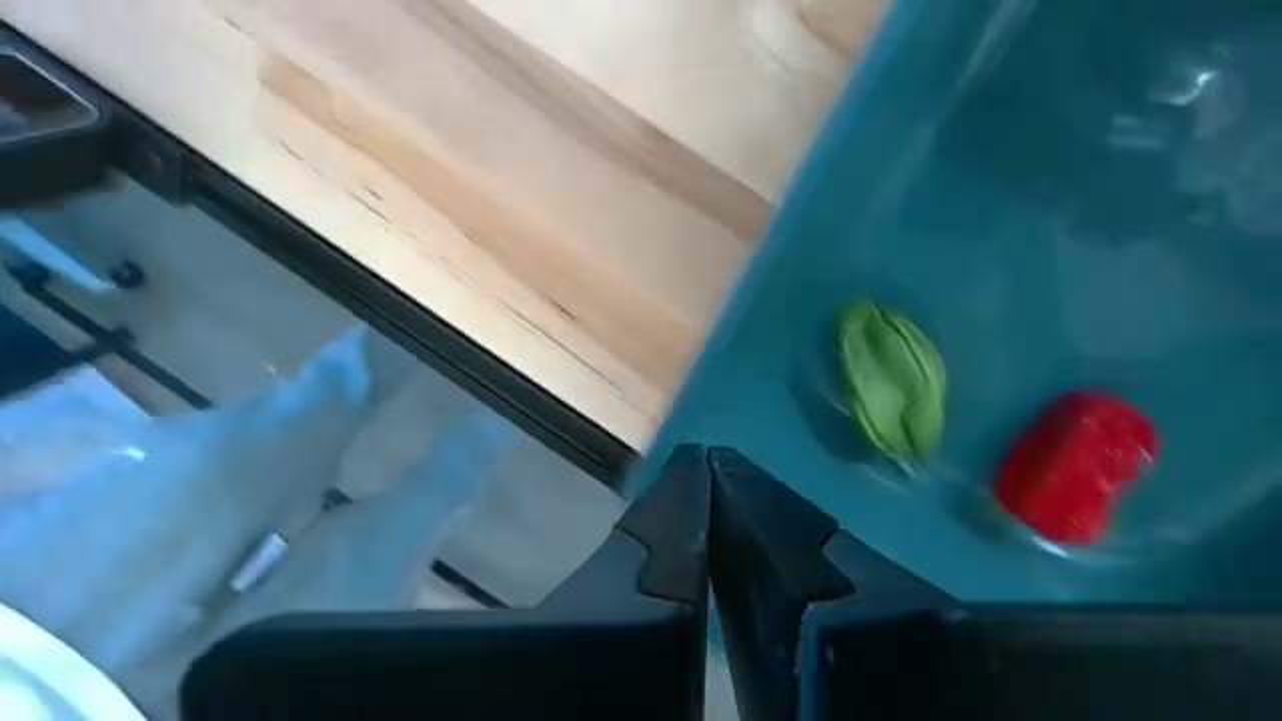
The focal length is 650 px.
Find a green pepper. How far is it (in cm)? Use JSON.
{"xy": [892, 363], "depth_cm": 16.2}
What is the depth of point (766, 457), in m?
0.194
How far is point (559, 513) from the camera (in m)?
1.403
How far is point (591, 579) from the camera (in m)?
0.064
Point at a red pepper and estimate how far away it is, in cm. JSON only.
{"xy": [1078, 457], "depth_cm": 15.4}
